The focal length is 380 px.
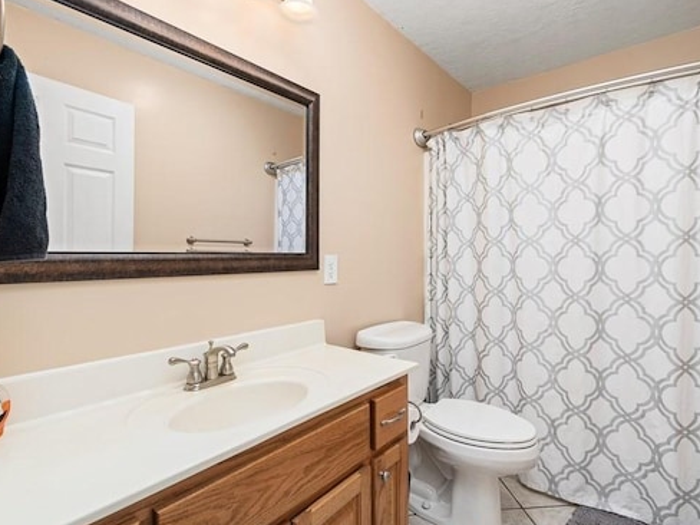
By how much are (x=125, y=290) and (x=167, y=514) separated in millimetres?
572

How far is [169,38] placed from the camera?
3.52 ft

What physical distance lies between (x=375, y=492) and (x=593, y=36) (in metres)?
2.42

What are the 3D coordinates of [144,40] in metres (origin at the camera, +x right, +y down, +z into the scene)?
(-0.56, -0.61, 1.04)

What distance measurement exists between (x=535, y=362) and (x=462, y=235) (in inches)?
28.5

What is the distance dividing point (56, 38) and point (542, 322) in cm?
201

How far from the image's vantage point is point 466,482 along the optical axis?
61.9 inches

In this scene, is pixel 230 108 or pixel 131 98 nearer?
pixel 131 98

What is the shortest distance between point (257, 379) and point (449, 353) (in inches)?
49.9

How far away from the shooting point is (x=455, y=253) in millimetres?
2055

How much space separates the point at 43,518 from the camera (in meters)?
0.56

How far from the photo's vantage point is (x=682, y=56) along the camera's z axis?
6.17 feet

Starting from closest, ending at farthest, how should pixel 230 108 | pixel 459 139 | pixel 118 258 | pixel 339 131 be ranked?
pixel 118 258
pixel 230 108
pixel 339 131
pixel 459 139

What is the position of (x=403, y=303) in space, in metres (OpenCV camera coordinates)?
(0.30, 0.22, 2.03)

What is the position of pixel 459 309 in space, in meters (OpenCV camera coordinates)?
(0.61, 0.25, 2.04)

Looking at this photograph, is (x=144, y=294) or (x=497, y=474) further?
(x=497, y=474)

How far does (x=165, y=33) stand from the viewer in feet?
3.49

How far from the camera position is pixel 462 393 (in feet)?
6.69

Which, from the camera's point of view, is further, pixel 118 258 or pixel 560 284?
pixel 560 284

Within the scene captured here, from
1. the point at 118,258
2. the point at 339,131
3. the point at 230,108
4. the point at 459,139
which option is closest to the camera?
the point at 118,258

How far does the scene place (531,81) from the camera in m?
2.41

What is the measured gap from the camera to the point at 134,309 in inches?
40.5

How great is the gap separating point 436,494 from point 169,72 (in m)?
1.95
